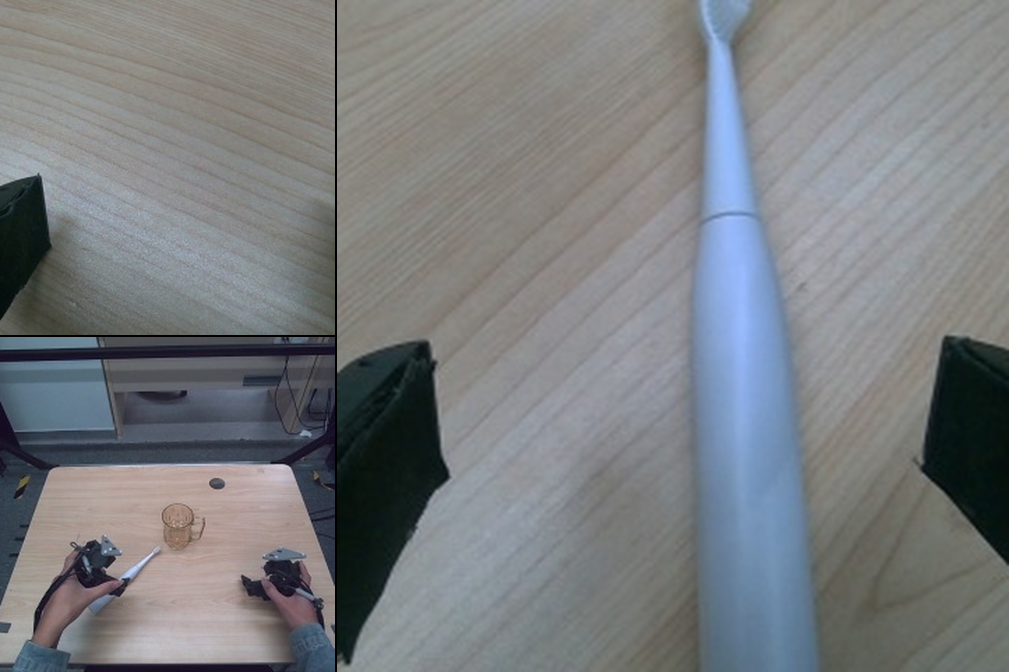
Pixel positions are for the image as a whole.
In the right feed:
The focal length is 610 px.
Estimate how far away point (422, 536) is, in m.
0.161
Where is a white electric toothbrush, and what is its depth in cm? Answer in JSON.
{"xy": [744, 448], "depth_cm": 13.8}
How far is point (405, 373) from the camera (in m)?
0.089
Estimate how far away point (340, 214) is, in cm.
19.1
